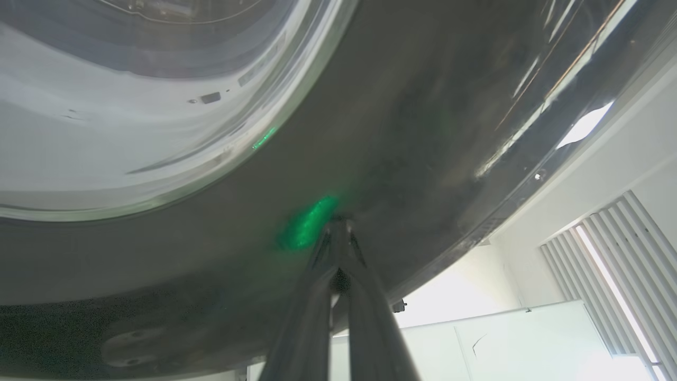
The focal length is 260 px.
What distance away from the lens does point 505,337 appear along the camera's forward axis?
117.8cm

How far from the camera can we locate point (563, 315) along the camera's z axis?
1.208 m

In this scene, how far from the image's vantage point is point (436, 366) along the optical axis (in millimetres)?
1137

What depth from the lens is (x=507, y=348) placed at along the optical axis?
1151mm

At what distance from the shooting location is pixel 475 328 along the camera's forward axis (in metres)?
1.214

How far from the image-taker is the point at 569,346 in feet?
3.723

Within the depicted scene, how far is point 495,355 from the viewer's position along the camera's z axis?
1.143 meters

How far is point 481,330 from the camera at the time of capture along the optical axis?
1205 millimetres

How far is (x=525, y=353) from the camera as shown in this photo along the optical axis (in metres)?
1.135
